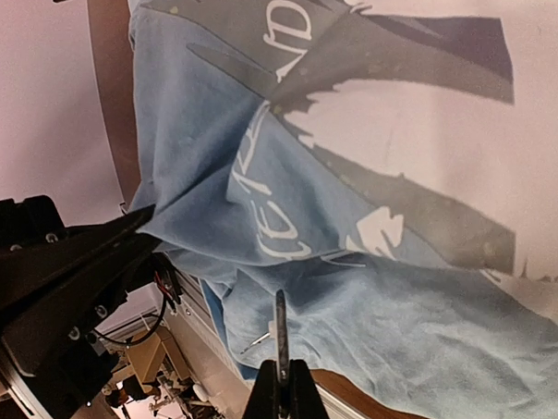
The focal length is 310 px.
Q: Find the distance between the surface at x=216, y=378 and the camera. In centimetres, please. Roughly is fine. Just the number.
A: 48
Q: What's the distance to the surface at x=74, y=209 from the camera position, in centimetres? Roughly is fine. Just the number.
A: 53
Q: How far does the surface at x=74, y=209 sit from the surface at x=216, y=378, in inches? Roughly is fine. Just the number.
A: 16
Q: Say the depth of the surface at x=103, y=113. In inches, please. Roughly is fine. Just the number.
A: 19
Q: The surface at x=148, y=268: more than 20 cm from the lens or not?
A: yes
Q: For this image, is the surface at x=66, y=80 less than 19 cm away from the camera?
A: no
